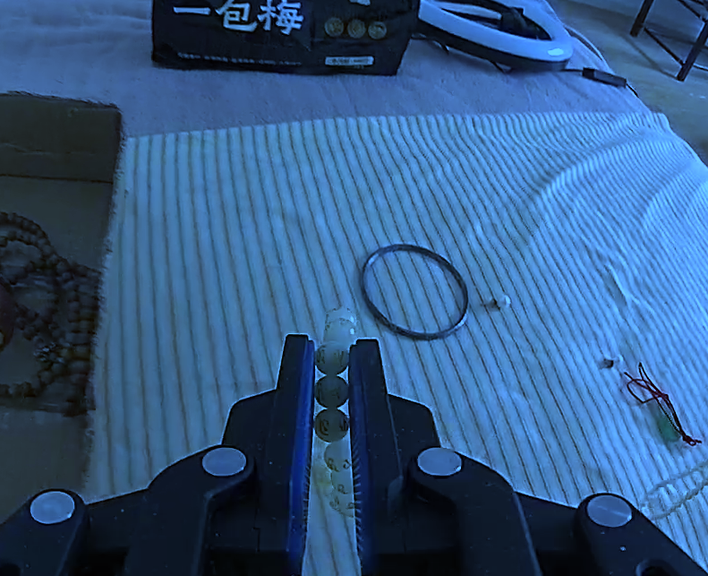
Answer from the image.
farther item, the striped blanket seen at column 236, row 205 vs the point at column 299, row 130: The point at column 299, row 130
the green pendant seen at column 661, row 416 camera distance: 32.5 centimeters
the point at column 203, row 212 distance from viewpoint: 34.1 centimeters
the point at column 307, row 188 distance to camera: 37.4 centimeters
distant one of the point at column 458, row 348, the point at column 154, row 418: The point at column 458, row 348
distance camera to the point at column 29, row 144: 29.7 centimeters
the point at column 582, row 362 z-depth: 33.8 centimeters
